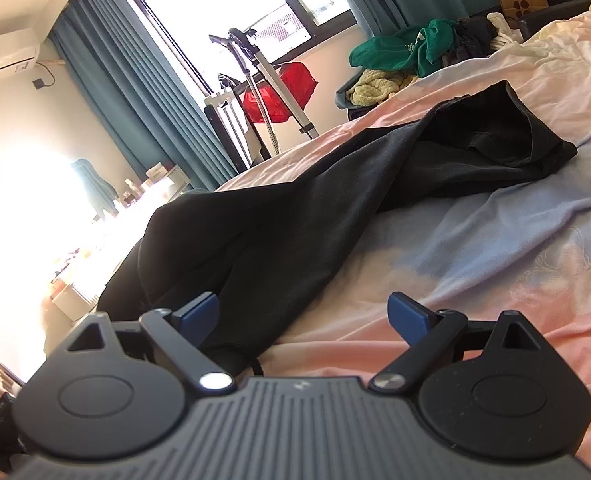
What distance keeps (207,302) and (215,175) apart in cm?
200.7

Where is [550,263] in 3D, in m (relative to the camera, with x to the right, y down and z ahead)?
(0.206, 0.022, 0.175)

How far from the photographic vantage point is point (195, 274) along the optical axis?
0.410 meters

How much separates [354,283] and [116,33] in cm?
223.7

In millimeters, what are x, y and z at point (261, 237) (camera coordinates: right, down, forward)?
(-46, -4, 406)

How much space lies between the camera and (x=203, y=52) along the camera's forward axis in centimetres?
171.6

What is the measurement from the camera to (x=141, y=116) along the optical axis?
5.820ft

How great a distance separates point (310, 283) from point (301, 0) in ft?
6.128

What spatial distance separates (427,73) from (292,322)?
4.292 feet

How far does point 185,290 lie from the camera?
0.396m

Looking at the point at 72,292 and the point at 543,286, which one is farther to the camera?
the point at 72,292

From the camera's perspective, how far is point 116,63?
1538mm

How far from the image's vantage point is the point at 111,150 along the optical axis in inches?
73.48

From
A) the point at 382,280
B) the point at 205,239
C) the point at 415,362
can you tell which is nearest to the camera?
the point at 415,362

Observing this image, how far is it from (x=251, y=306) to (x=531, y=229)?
29.1cm

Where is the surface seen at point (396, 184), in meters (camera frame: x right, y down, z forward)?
(0.119, -0.065, 0.333)

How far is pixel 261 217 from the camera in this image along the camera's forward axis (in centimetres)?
42.3

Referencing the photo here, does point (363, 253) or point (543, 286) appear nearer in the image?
point (543, 286)

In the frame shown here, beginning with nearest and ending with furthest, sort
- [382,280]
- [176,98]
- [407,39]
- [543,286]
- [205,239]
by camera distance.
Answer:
[543,286]
[382,280]
[205,239]
[407,39]
[176,98]

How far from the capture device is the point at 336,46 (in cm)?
149.5

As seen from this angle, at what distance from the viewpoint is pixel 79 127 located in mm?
1637

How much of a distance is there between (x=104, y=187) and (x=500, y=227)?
2084mm

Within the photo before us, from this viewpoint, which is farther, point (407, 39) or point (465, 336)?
point (407, 39)
